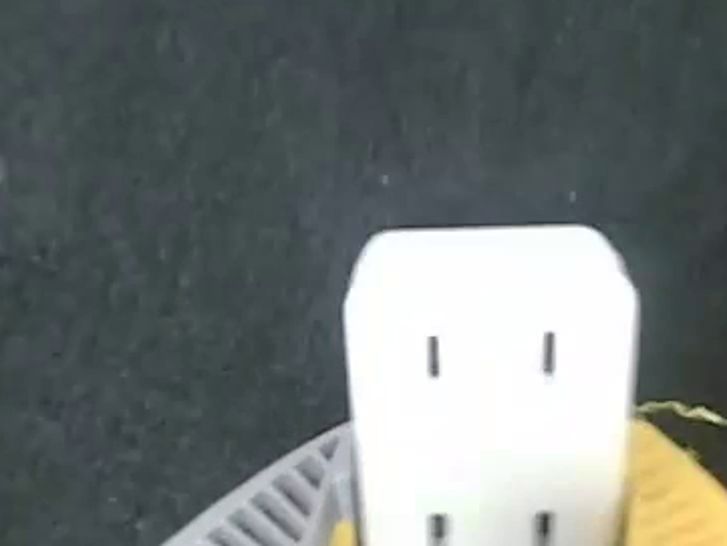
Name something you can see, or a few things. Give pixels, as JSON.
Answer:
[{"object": "white two-outlet socket block", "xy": [488, 343]}]

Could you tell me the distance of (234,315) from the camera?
0.105 meters

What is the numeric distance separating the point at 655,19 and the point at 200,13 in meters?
0.047

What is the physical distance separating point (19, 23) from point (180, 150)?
0.020m

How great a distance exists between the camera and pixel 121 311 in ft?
0.343

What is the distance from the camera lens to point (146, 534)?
0.368 ft

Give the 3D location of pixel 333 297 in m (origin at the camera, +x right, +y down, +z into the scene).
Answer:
(-0.003, 0.003, 0.104)

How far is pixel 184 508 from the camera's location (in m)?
0.111

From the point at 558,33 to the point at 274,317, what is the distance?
0.044 meters

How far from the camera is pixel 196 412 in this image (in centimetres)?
10.8

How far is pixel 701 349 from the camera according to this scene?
0.350ft

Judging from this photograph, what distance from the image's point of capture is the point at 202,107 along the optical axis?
3.88 inches

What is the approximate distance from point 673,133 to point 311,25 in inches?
1.61

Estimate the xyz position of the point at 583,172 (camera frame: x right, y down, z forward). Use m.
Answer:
(0.024, -0.011, 0.101)

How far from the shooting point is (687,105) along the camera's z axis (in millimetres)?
99
